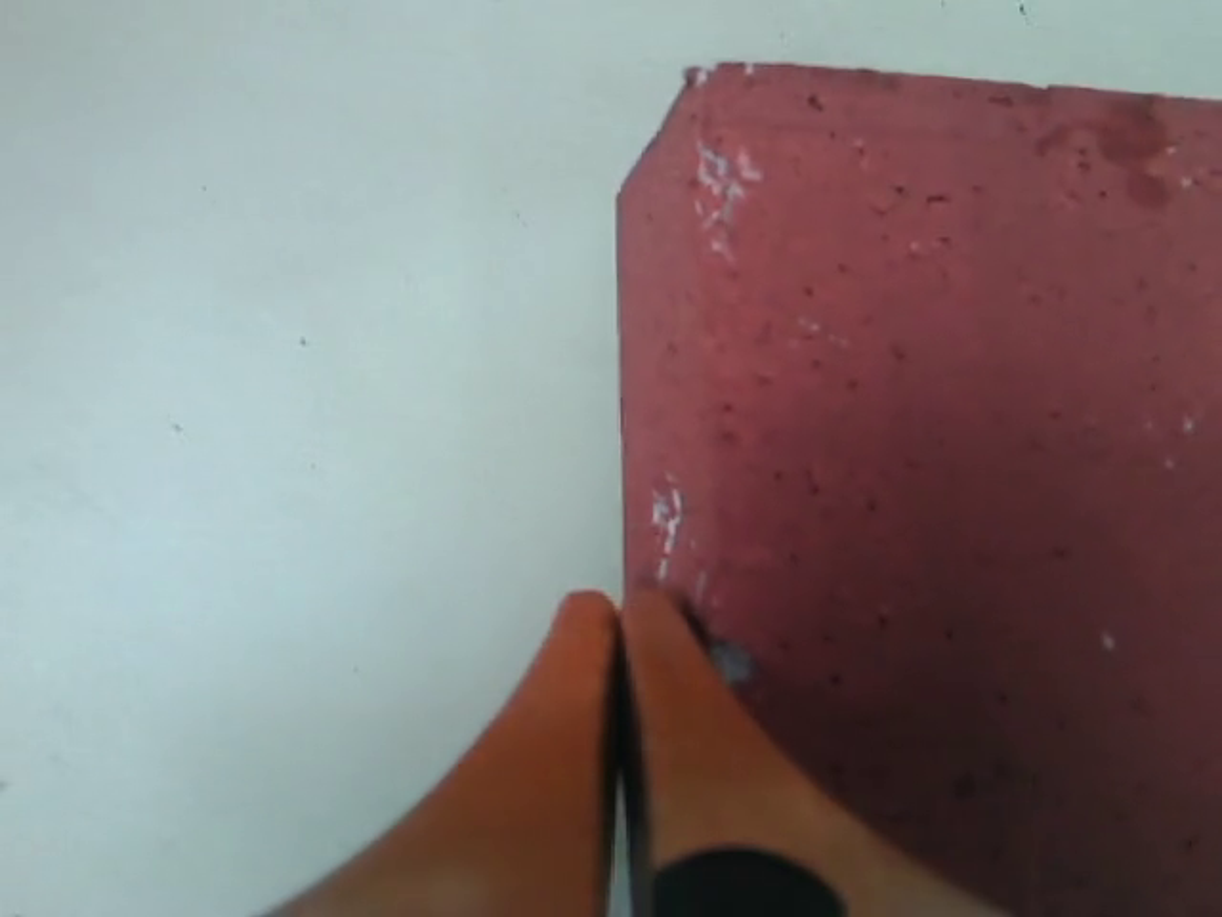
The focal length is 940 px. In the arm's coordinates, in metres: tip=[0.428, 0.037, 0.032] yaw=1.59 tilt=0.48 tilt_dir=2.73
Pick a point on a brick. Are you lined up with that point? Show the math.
Brick: at (917, 480)
Spot straight below the gripper: (559, 617)
Offset right in the picture ≈ 0.032 m
Offset up in the picture ≈ 0.024 m
Picture right, in the arm's axes = (cos(yaw), sin(yaw)) = (cos(1.59), sin(1.59)) = (-0.019, 1.000)
Picture up, in the arm's axes = (-sin(yaw), cos(yaw)) = (-1.000, -0.019)
Move = offset right × picture right + offset up × picture up = 0.032 × (-0.019, 1.000) + 0.024 × (-1.000, -0.019) = (-0.025, 0.032) m
New position = tip + move = (0.428, 0.037) + (-0.025, 0.032) = (0.403, 0.069) m
Length of the move = √((-0.025)² + 0.032²) = 0.041 m
Lined up (within 0.02 m)? 0.041 ≥ 0.02, so no
